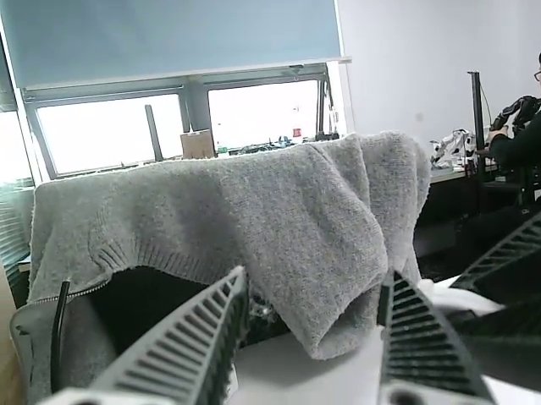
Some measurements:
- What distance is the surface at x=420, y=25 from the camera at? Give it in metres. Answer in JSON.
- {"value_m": 2.694}
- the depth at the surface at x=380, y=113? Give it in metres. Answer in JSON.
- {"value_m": 2.779}
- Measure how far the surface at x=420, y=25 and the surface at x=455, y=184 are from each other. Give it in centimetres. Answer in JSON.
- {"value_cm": 129.0}
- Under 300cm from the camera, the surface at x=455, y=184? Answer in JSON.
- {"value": true}
